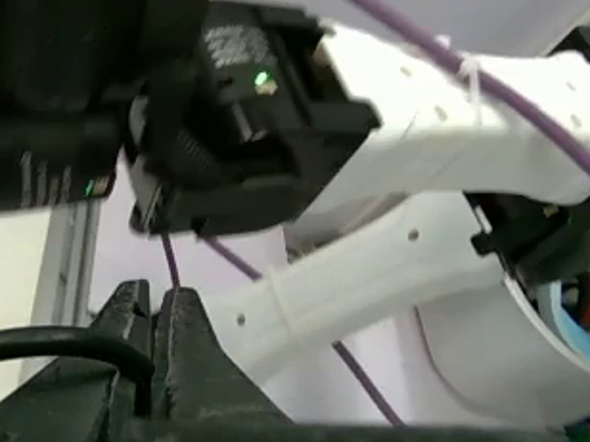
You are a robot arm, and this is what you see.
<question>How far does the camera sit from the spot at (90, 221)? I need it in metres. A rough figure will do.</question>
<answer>~0.70 m</answer>
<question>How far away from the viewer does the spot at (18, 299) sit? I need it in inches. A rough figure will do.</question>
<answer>~24 in</answer>
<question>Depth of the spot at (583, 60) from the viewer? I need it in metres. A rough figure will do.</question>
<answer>~0.39 m</answer>
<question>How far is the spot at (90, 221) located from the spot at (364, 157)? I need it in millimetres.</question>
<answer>~473 mm</answer>
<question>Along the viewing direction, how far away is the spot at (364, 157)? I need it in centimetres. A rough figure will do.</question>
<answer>~29 cm</answer>
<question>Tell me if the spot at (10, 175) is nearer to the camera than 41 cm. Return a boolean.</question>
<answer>true</answer>
